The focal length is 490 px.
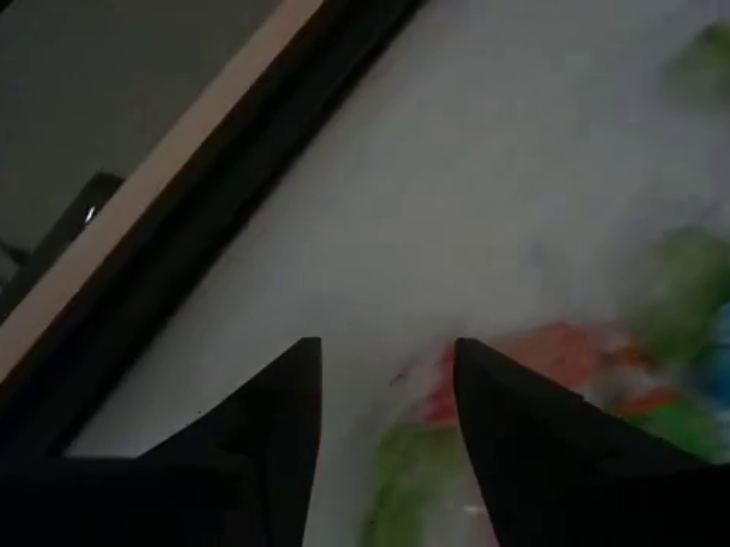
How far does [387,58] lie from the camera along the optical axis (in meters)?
0.18

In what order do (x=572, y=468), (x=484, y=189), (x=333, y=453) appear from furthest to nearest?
(x=484, y=189) → (x=333, y=453) → (x=572, y=468)

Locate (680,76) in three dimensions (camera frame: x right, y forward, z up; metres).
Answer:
(0.115, 0.182, 0.072)

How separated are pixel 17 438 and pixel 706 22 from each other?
27.0 cm

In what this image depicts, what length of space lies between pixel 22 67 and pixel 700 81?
2.863 ft

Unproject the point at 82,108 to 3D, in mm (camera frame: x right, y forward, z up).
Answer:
(-419, 715, 245)

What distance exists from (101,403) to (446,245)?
0.392 feet

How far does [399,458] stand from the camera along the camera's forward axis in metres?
0.14

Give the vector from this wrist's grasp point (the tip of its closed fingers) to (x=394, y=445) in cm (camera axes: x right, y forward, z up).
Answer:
(0.2, 3.5, -3.1)

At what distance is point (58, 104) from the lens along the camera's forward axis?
71.6cm

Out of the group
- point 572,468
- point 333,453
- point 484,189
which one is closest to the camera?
point 572,468

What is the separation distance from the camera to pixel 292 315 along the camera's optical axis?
157 mm

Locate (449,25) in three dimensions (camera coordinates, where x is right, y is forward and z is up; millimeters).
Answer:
(31, 182, 91)

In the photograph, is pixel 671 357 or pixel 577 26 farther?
pixel 577 26

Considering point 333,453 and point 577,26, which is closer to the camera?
point 333,453

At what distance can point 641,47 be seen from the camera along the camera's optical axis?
184 millimetres

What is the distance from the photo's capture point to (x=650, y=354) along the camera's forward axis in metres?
0.15

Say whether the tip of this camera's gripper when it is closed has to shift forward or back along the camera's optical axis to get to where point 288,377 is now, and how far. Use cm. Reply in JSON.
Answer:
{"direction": "back", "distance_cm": 2.7}

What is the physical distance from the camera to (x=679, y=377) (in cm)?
14.6

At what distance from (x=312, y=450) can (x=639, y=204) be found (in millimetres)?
142

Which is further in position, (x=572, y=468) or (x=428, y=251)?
(x=428, y=251)

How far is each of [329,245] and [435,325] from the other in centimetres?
4.3

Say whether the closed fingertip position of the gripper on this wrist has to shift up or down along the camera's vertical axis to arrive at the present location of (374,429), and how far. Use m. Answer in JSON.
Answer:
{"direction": "down", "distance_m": 0.028}

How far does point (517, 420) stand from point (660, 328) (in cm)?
10.1

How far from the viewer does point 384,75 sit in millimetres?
176

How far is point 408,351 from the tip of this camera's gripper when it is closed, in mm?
48

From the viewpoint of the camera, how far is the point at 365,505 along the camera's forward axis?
144 mm
